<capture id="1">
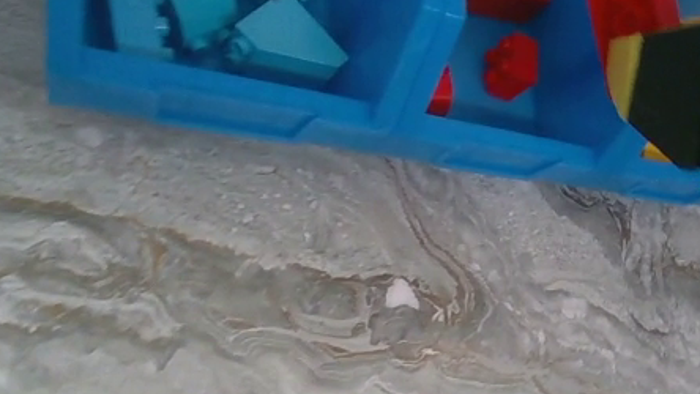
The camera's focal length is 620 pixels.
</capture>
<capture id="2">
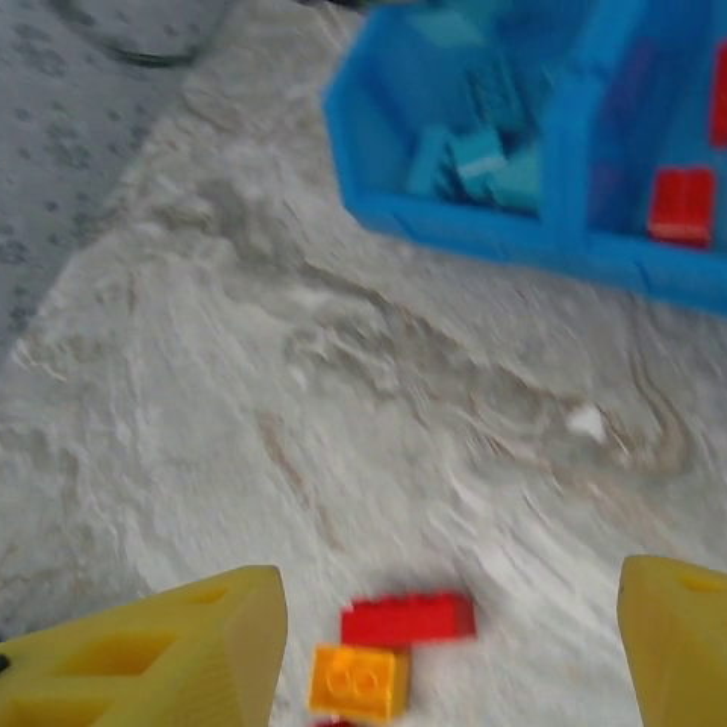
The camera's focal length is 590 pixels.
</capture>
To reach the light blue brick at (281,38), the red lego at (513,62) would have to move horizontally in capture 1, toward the left.
